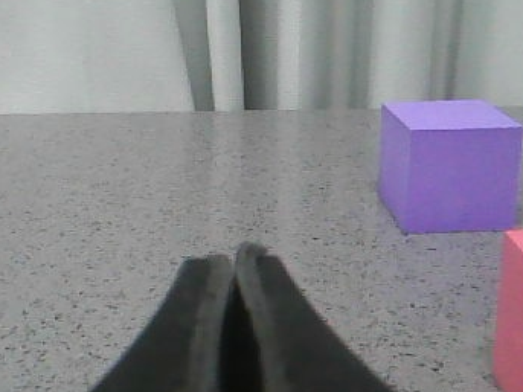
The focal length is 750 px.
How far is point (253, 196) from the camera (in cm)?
47.1
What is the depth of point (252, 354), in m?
0.093
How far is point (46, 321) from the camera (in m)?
0.329
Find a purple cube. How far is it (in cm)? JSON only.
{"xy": [450, 151], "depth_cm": 39.9}
